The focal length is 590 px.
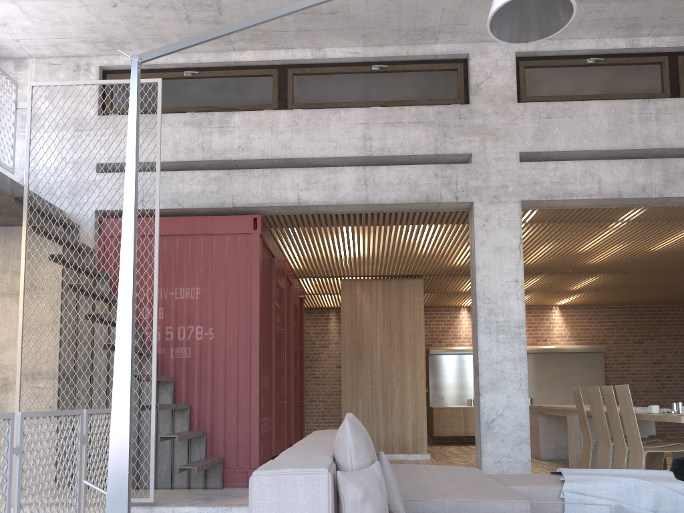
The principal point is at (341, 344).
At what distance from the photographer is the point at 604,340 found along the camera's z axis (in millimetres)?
14147

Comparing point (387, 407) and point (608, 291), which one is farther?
point (608, 291)

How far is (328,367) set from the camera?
1435 cm

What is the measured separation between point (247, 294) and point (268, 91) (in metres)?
2.43

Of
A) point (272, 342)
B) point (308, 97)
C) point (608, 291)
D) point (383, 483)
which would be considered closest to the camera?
point (383, 483)

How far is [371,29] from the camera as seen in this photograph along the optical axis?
255 inches

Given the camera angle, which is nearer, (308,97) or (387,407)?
(308,97)

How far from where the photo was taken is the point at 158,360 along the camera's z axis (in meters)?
6.66

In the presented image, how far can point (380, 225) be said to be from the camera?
24.4 ft

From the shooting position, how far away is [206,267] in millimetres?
6735

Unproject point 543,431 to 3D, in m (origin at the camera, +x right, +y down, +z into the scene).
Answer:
(3.41, 1.46, 9.91)

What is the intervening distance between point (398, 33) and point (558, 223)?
9.90 feet

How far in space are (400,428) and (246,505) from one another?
17.0 ft

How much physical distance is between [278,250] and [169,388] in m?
2.67

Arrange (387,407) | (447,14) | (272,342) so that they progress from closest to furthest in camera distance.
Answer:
(447,14)
(272,342)
(387,407)

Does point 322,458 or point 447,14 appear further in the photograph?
point 447,14

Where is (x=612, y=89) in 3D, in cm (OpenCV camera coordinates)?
(310, -292, 671)

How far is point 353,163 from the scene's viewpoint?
687cm

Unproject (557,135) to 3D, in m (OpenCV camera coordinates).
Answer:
(2.42, -2.35, 6.58)

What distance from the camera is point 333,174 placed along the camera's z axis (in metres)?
6.65

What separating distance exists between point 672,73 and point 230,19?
16.4 ft

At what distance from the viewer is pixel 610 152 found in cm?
662

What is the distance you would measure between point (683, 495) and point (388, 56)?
17.9 feet
